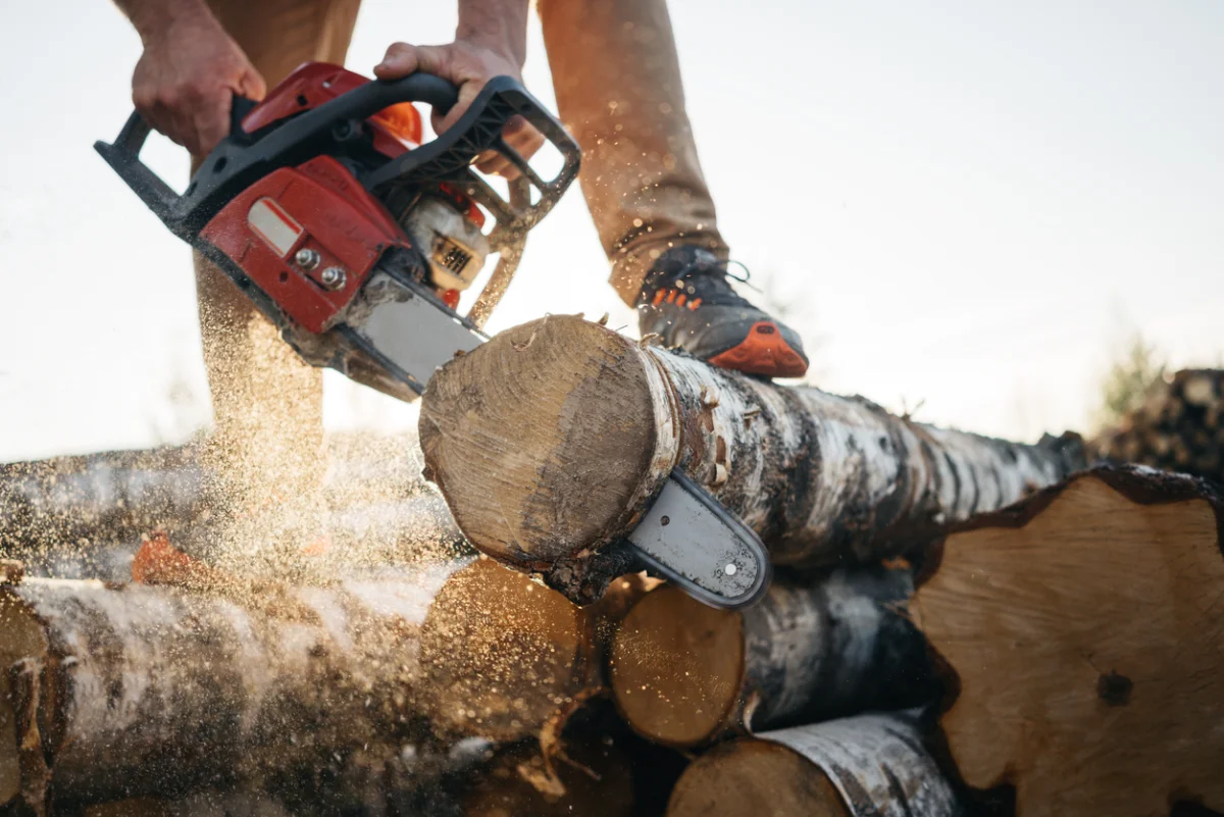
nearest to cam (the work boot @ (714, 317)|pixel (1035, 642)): Pixel (1035, 642).
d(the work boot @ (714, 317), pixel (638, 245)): 308 millimeters.
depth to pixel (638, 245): 1370 millimeters.
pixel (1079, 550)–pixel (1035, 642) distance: 87 millimeters.
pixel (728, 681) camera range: 920 millimeters.
